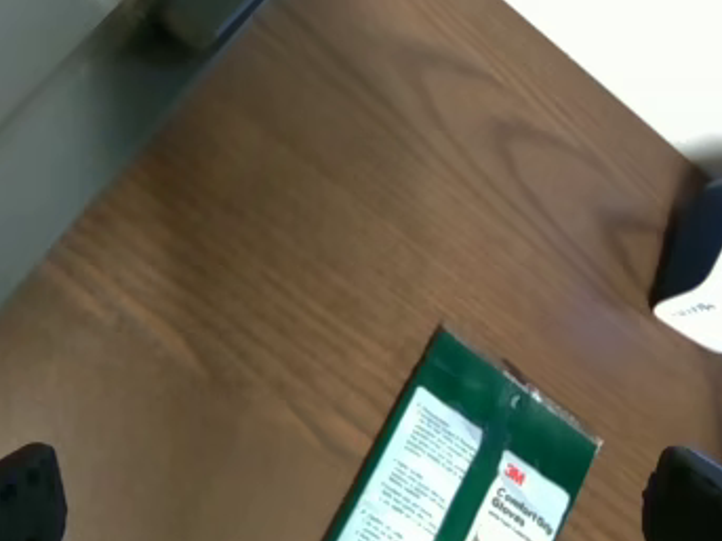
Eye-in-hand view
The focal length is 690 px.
The remaining forward travel before the fingers are even with the green packet @ x=459, y=502 is 0.226 meters.
To be in line with the green packet @ x=459, y=502, the fingertips should slide 0.061 meters to the right.
The gripper's vertical error to the green packet @ x=459, y=502, expressed in its own frame, is 0.245 meters down.
